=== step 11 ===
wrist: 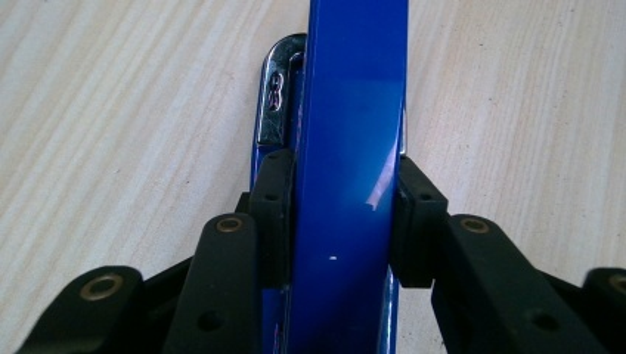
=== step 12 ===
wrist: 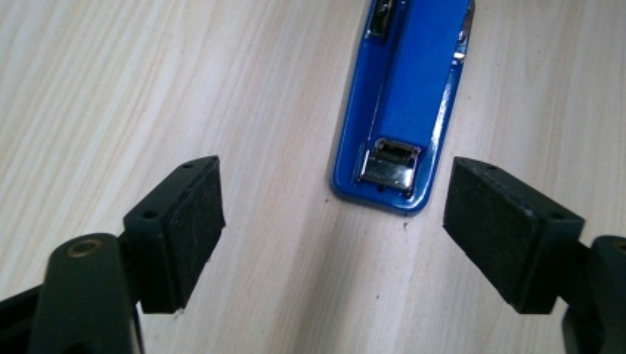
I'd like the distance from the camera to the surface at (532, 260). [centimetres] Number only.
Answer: 7.2
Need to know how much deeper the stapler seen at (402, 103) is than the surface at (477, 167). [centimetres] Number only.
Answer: 4.3
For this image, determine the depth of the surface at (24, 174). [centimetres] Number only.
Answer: 16.6
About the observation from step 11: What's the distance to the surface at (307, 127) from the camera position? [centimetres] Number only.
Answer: 7.4
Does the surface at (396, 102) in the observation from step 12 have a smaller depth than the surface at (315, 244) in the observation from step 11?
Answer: no
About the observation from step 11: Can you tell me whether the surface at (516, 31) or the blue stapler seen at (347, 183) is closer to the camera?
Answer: blue stapler seen at (347, 183)
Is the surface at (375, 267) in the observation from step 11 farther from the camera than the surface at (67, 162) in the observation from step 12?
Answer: no
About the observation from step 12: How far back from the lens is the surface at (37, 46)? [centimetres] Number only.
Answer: 18.3
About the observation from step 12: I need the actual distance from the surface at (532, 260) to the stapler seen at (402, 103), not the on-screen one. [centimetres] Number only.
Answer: 8.2
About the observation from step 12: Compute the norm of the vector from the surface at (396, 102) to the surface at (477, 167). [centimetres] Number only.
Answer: 5.4
